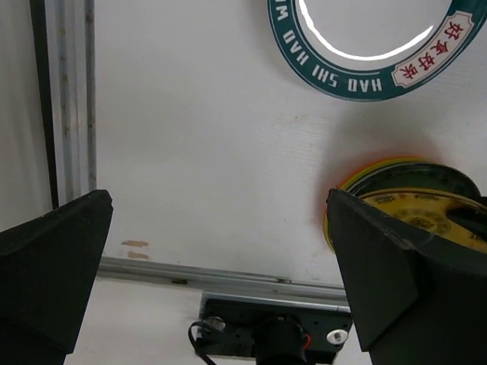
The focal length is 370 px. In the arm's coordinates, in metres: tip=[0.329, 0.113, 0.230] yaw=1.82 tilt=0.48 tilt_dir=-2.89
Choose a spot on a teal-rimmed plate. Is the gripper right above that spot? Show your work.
Teal-rimmed plate: pixel (373, 7)
Spot straight below the gripper: (226, 83)
Error right in the image: about 0.126 m
Error up in the image: about 0.066 m
Image right, in the arm's axes = (cos(yaw), sin(yaw)) = (cos(1.82), sin(1.82)) = (-0.247, 0.969)
Image up, in the arm's axes = (-sin(yaw), cos(yaw)) = (-0.969, -0.247)
Move = error right * image right + error up * image up = 0.126 * (-0.247, 0.969) + 0.066 * (-0.969, -0.247) = (-0.095, 0.106) m
New position = tip + move = (0.329, 0.113) + (-0.095, 0.106) = (0.234, 0.219) m
Length of the move = sqrt((-0.095)^2 + 0.106^2) = 0.142 m
Lined up (within 0.02 m)? 0.142 >= 0.02, so no
